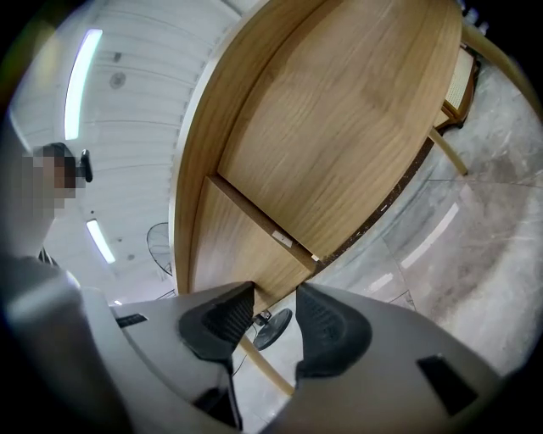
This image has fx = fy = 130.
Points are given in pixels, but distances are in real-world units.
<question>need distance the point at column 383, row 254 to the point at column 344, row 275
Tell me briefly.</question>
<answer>roughly 32 centimetres</answer>
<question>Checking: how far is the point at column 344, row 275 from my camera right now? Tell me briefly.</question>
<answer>Looks like 76 centimetres.</answer>
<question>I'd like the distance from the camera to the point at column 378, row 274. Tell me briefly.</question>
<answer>About 47 centimetres.</answer>
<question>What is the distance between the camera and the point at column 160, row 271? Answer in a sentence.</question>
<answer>I'd estimate 505 centimetres.</answer>
